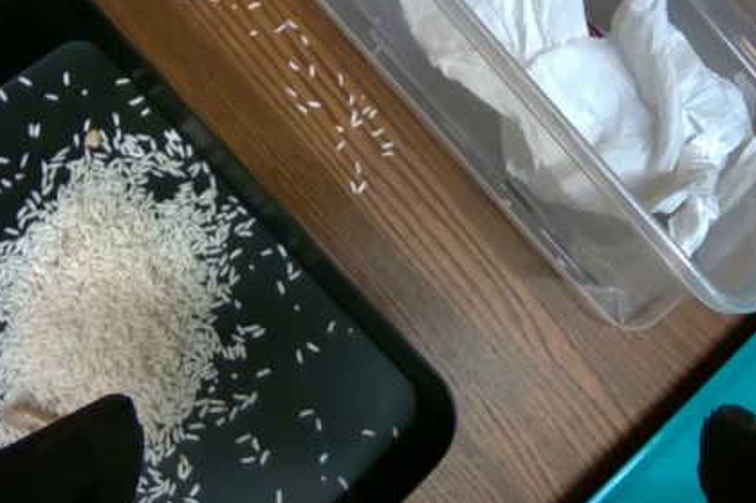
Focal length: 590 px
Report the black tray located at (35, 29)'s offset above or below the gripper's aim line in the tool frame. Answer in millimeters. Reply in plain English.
Move 32 mm up.

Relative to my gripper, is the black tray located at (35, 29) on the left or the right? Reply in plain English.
Pretty sure it's left.

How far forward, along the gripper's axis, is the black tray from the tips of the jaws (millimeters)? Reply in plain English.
About 220 mm, forward only.

